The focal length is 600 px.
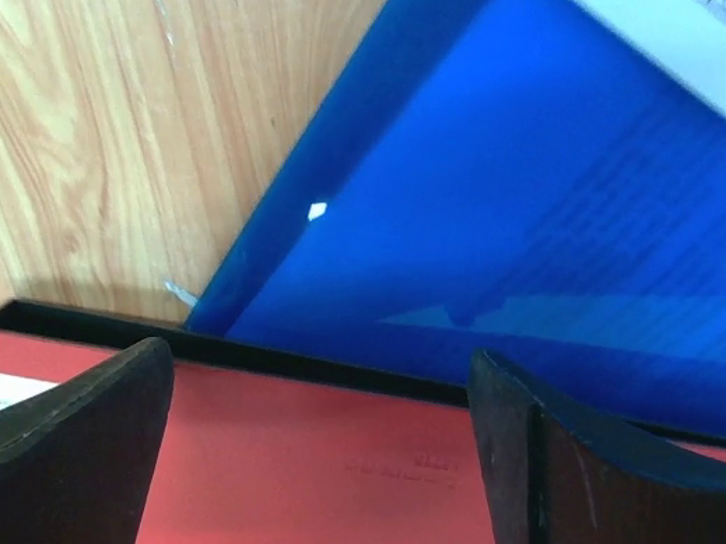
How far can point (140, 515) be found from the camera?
4.90 inches

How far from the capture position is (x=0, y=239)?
166mm

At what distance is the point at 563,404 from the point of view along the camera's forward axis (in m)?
0.10

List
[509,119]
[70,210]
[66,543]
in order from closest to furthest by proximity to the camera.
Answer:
[66,543] < [509,119] < [70,210]

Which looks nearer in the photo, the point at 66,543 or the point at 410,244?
the point at 66,543

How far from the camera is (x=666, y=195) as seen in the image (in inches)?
5.87

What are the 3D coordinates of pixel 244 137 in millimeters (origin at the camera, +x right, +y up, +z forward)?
(-31, 35, 155)

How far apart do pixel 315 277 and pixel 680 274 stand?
0.10 m

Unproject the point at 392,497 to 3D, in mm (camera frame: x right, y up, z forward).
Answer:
(8, -61, 163)

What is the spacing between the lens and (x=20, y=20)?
0.479 ft

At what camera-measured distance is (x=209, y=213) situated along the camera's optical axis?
162 mm

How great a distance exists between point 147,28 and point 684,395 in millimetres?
175

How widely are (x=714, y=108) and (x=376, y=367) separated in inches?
4.11

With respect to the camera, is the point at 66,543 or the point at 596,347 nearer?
the point at 66,543

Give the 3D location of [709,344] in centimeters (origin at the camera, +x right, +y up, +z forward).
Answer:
(9.4, -2.0, 16.5)

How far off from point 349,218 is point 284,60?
42mm

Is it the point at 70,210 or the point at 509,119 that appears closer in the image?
the point at 509,119

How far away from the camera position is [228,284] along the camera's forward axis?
162 millimetres

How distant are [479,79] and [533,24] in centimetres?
1.6

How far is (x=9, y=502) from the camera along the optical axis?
7.6 centimetres

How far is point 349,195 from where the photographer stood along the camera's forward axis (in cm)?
15.1

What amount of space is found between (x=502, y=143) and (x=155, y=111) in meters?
0.09

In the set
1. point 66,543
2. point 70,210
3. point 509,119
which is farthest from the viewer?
point 70,210
